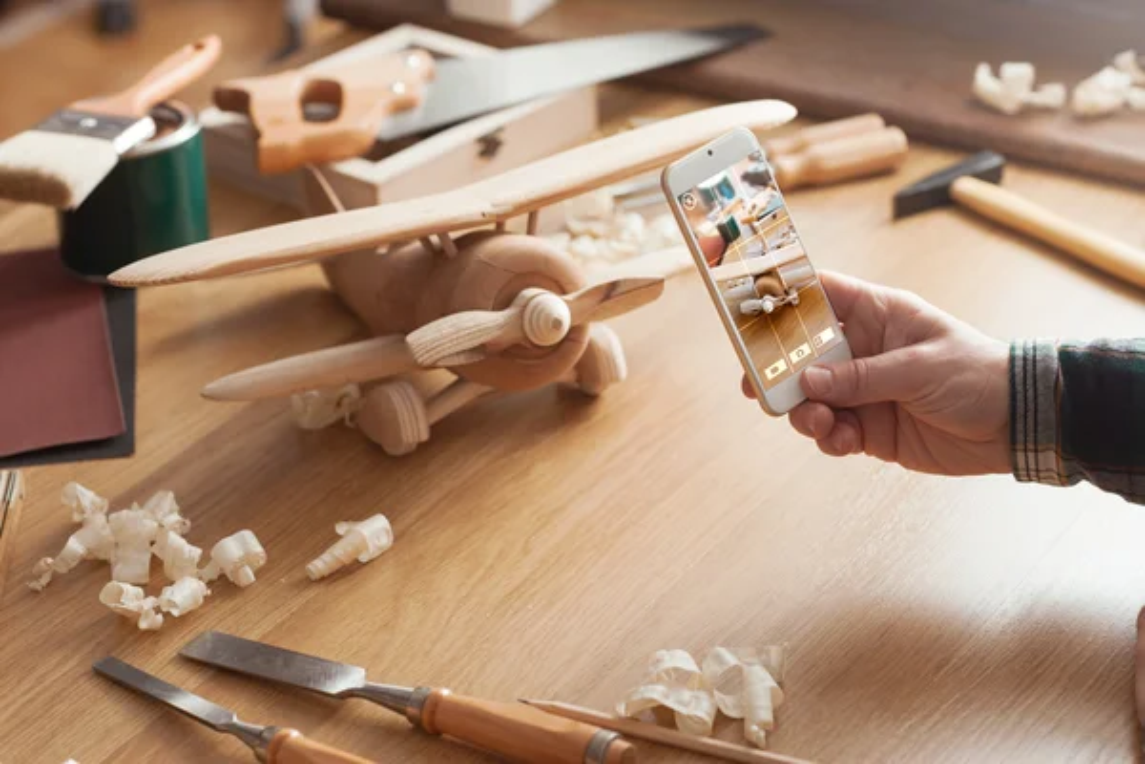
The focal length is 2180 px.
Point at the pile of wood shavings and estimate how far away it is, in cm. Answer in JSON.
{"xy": [138, 552], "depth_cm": 121.4}
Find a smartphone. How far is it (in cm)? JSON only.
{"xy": [752, 266], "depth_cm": 120.9}
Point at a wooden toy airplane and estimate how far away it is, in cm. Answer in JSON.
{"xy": [460, 285], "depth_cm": 124.4}
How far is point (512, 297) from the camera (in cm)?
124.0
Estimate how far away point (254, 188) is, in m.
1.552
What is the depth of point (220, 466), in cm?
128.8
